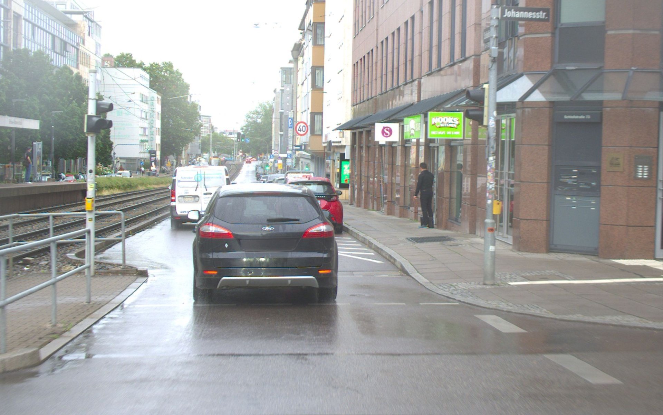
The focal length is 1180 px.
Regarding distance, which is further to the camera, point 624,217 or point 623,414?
point 624,217

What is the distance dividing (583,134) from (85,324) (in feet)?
36.9

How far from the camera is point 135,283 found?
55.4 feet

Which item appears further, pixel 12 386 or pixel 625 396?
pixel 12 386

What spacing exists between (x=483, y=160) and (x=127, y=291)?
12.1m

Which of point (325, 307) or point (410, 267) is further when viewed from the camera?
point (410, 267)

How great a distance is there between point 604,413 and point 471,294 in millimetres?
7669

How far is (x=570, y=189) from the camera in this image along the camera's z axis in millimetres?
20758

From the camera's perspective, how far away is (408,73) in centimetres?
4063

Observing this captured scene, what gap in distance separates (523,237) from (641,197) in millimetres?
2953

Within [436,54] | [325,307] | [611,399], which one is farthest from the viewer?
[436,54]

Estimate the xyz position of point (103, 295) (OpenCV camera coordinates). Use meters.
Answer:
(-2.85, 1.15, 14.92)

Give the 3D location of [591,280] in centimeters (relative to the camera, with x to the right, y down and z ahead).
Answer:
(373, 109, 1685)

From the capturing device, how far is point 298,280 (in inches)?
536

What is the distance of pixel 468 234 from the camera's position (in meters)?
25.3

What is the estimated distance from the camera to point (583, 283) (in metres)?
16.4

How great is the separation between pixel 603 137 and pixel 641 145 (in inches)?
33.3

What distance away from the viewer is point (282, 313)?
13.6 meters

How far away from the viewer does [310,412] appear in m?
7.88

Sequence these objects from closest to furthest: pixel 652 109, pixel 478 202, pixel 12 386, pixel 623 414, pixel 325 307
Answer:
pixel 623 414 → pixel 12 386 → pixel 325 307 → pixel 652 109 → pixel 478 202

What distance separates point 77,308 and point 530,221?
32.9 ft

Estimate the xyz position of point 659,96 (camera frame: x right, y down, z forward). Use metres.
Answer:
(5.33, -1.71, 19.09)

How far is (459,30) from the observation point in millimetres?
29642
